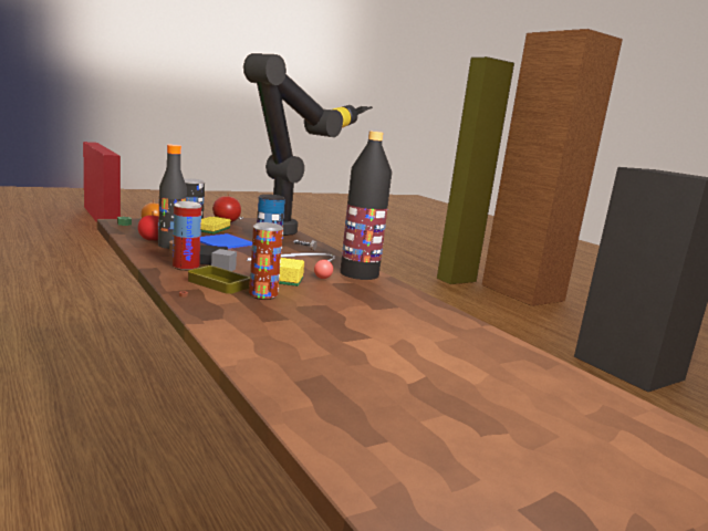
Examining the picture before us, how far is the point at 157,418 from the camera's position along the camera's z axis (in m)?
1.696

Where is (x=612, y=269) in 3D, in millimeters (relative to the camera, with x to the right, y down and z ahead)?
(1092, 16, 2362)

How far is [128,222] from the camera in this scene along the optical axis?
4.760 ft

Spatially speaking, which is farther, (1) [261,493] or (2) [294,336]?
(1) [261,493]

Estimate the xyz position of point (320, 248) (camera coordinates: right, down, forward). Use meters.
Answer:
(-0.087, -0.044, 1.441)

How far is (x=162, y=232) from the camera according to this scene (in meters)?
1.272

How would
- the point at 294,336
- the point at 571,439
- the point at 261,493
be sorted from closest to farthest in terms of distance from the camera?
1. the point at 571,439
2. the point at 294,336
3. the point at 261,493

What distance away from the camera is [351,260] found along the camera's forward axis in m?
1.202

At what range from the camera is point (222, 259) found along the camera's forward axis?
1140 millimetres

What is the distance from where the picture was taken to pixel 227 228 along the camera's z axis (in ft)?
5.031

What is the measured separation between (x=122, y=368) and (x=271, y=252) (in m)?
1.252

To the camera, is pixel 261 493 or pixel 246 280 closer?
pixel 246 280

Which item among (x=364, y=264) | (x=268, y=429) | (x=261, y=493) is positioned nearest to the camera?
(x=268, y=429)

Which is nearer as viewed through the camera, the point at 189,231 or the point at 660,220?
the point at 189,231

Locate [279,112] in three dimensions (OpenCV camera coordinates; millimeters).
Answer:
(-191, -391, 1426)

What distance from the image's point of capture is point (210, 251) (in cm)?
120.8

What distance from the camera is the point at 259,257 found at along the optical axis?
3.247ft

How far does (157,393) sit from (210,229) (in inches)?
27.33

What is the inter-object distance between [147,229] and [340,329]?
0.621 metres

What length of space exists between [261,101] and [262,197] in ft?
0.824

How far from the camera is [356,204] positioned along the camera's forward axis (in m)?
1.171

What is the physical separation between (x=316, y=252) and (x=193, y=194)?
388 mm

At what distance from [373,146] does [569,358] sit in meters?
1.776
